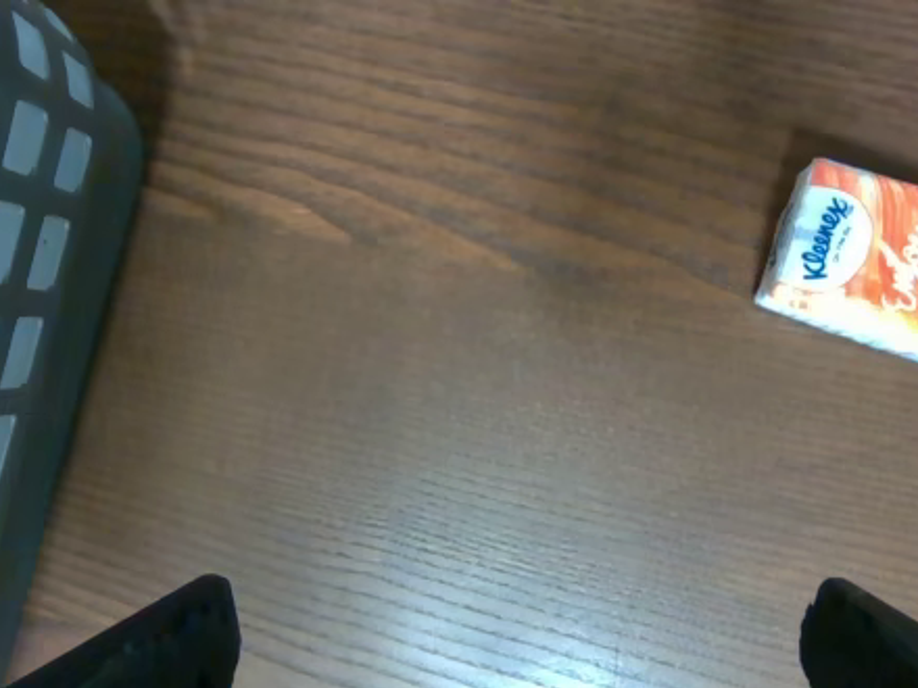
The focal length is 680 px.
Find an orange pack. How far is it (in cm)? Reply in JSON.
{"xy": [894, 253], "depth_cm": 22.9}
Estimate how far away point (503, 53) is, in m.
0.27
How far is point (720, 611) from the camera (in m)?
0.26
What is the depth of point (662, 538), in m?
0.27
